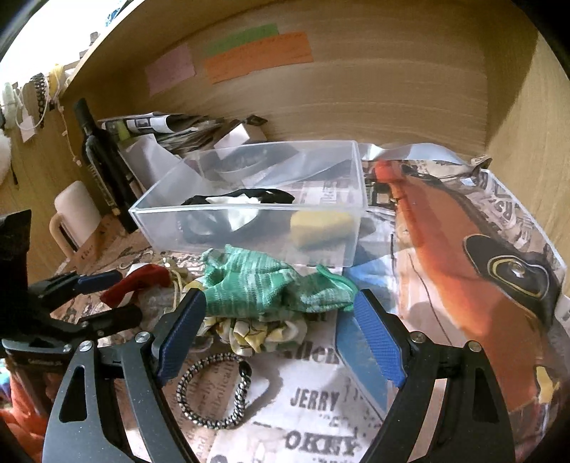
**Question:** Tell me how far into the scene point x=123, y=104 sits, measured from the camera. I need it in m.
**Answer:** I'd say 0.388 m.

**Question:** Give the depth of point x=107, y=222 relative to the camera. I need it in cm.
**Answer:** Its depth is about 35.4 cm.

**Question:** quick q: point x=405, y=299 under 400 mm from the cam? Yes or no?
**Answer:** Yes

